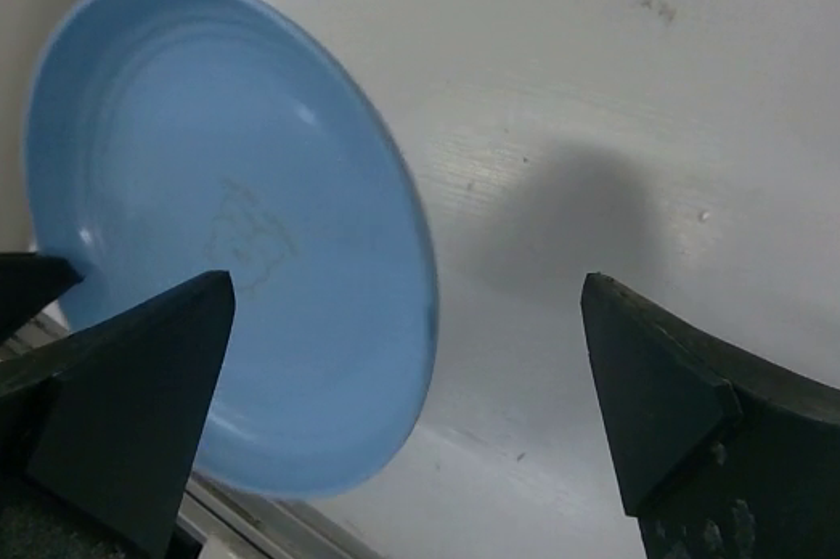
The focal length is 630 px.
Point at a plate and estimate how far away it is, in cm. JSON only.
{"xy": [198, 138], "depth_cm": 23.3}
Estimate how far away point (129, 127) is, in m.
0.248
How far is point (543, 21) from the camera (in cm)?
39.1
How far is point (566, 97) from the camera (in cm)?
38.0
